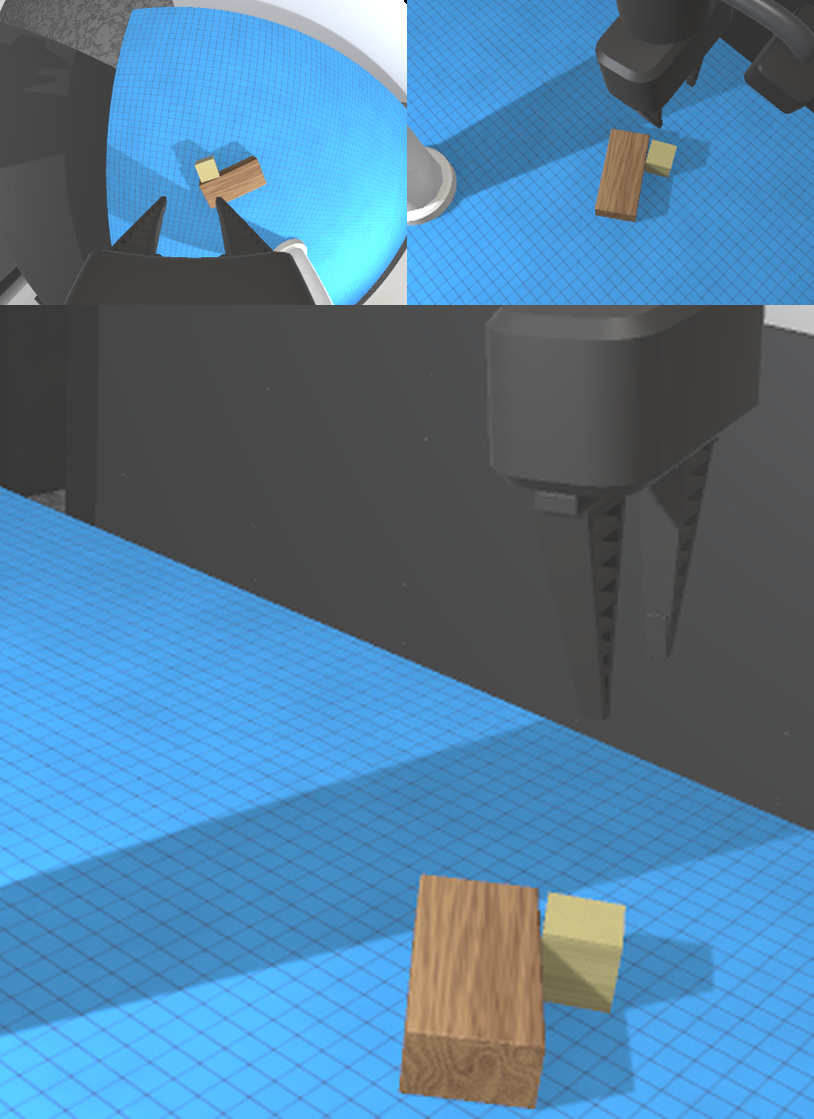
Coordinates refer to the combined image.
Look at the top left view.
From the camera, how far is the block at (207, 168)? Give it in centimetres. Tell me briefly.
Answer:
Somewhere near 25 cm.
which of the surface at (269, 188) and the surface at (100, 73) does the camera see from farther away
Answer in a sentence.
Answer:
The more distant is the surface at (100, 73).
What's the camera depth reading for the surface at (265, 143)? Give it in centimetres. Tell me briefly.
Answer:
Roughly 26 cm from the viewpoint.
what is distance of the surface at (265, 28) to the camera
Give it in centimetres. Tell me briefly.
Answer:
Close to 23 cm.
